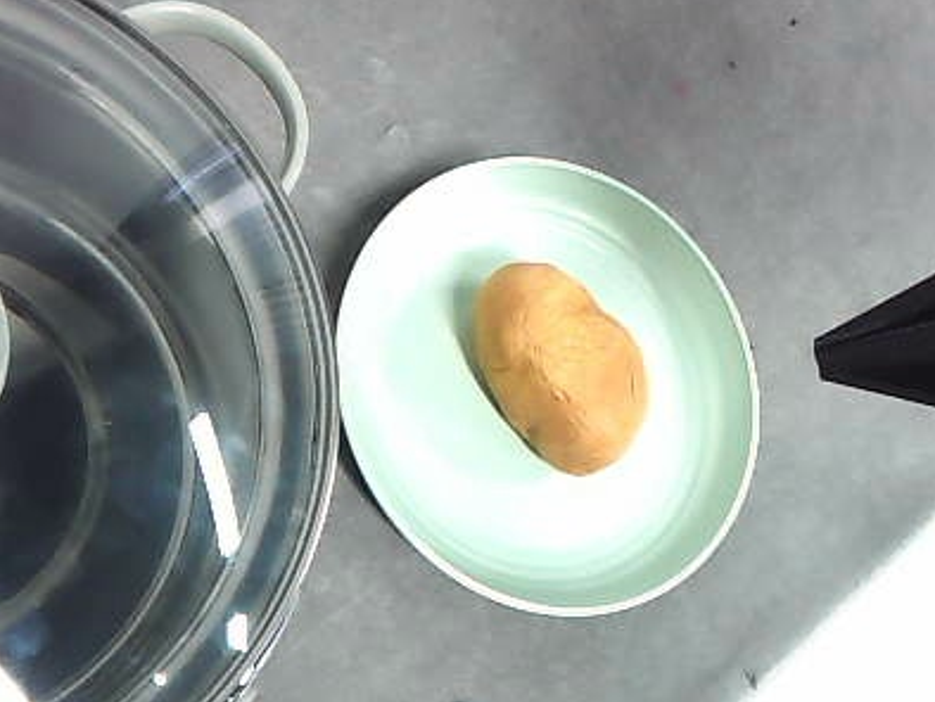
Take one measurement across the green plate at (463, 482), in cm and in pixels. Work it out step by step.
Actual span ≈ 20.4 cm
Edge pixels: (548, 160), (548, 615)
Span in pixels = 615 - 160 = 455 px
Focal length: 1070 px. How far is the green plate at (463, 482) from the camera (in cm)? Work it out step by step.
Distance from the camera = focal length · actual span / span in pixels = 1070 · 20.4 / 455 = 48.0 cm
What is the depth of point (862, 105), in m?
0.597
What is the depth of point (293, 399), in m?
0.310
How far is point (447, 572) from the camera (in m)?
0.430
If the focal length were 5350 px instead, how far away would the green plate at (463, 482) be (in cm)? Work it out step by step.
Distance from the camera = focal length · actual span / span in pixels = 5350 · 20.4 / 455 = 239.9 cm
